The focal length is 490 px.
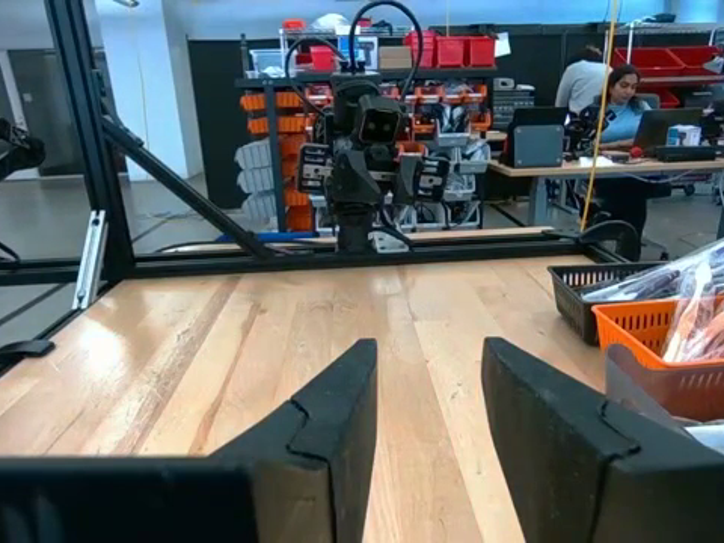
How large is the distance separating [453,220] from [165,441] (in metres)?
2.163

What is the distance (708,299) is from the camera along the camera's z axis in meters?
0.431

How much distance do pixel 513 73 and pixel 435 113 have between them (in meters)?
2.770

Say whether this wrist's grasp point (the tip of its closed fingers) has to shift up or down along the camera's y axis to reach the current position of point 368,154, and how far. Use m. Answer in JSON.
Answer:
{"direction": "up", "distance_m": 0.158}

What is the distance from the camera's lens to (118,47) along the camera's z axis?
4.539 meters

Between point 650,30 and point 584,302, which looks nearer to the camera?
point 584,302

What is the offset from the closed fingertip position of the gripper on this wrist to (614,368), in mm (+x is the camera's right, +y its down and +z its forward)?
(142, 41, 186)

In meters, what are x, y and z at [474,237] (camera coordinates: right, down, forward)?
(0.187, -0.056, 0.801)

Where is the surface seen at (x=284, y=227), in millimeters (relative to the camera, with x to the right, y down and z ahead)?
(-456, -263, 2908)

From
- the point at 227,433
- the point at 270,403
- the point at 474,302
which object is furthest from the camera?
the point at 474,302

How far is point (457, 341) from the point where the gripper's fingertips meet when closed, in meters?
0.413

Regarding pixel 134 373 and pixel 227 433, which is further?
pixel 134 373

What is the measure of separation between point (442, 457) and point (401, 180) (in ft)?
1.036

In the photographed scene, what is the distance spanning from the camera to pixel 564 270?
554 millimetres

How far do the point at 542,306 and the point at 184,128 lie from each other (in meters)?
4.881

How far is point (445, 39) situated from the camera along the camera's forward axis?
7.174 ft

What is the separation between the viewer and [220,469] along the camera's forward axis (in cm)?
3.5

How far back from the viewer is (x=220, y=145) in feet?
14.576

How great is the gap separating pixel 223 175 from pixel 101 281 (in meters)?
3.995

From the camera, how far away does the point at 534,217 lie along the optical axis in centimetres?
265.9

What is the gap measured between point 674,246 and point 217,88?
12.623 ft

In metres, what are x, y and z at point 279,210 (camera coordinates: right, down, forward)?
(-0.476, -0.356, 2.864)

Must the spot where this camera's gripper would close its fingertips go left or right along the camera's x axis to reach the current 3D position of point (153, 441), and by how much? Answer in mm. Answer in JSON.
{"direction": "left", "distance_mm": 175}

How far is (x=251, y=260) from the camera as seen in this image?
753 millimetres

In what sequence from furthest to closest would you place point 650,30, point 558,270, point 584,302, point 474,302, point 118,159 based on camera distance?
point 650,30, point 118,159, point 474,302, point 558,270, point 584,302

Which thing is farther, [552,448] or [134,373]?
[134,373]

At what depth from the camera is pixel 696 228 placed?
11.141ft
